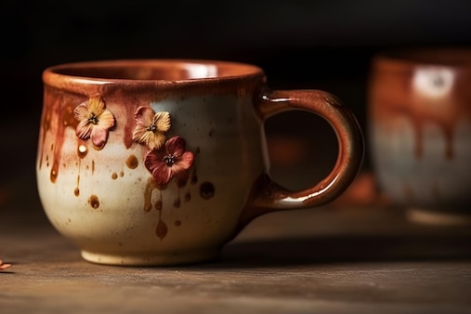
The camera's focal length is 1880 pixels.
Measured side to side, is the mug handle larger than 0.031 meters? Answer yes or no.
yes
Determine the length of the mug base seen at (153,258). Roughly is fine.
At full length, the mug base seen at (153,258) measures close to 0.05 meters.
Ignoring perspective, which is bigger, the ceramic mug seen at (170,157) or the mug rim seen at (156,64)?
Comparing the ceramic mug seen at (170,157) with the mug rim seen at (156,64) by longest dimension, the larger is the ceramic mug.
